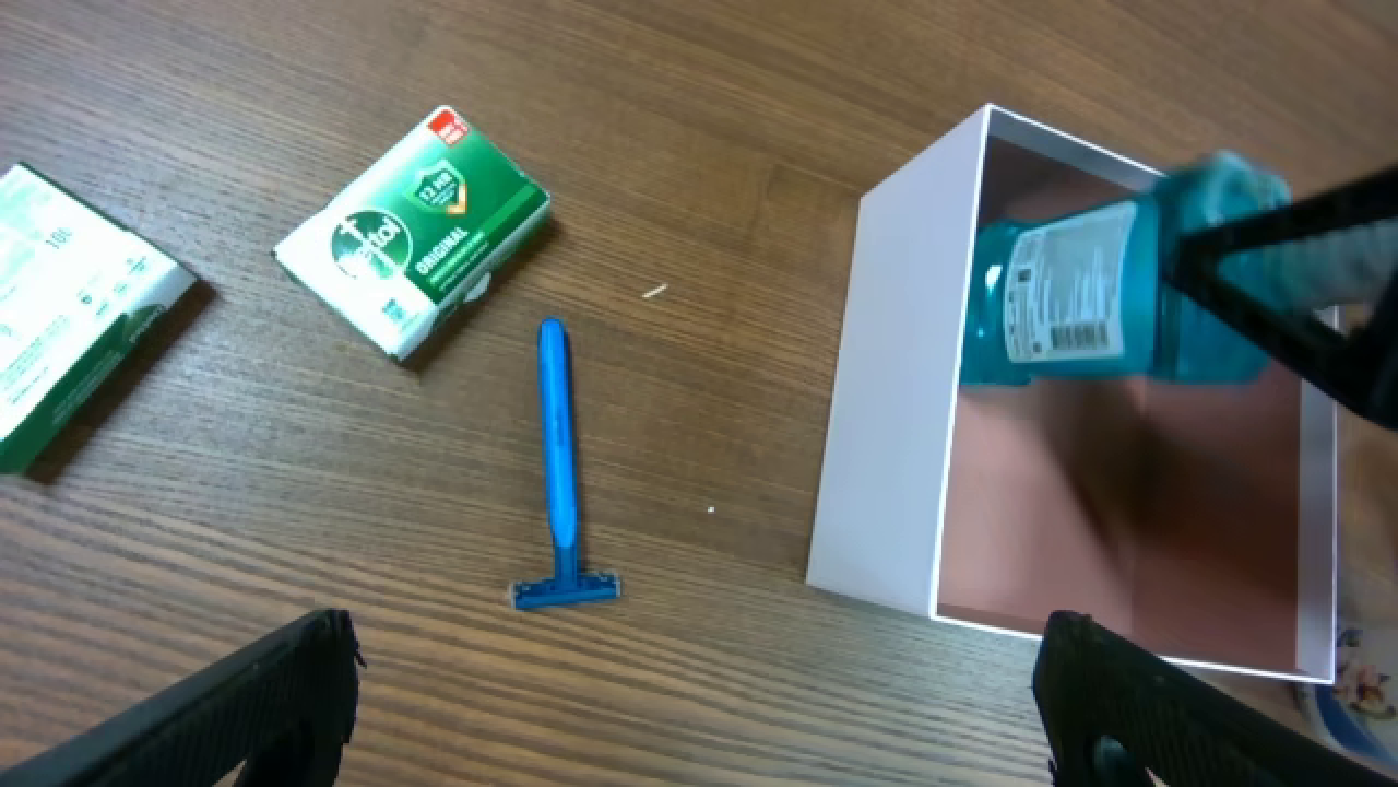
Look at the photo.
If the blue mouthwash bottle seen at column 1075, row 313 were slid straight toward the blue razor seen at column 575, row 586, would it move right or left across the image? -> left
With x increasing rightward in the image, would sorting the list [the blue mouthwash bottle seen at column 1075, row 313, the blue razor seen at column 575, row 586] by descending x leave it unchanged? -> yes
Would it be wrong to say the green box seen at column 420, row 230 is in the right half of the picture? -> yes
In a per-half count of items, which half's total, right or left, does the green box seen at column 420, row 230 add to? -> left
